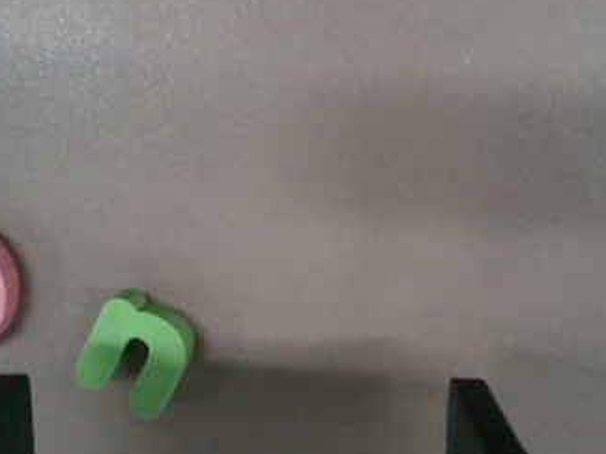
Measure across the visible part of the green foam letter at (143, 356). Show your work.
Physical span ≈ 2.4 cm
Opposite edges: (92, 329), (183, 377)
Span in the image = √((183 - 92)² + (377 - 329)²) = 103 px
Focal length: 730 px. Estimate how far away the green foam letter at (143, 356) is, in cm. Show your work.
Distance = focal length · physical span / span in the image = 730 · 2.4 / 103 = 17.0 cm
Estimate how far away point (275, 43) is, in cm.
16.8
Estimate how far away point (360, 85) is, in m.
0.167
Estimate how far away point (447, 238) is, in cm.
16.7
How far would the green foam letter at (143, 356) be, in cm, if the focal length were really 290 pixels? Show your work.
Distance = focal length · physical span / span in the image = 290 · 2.4 / 103 = 6.8 cm
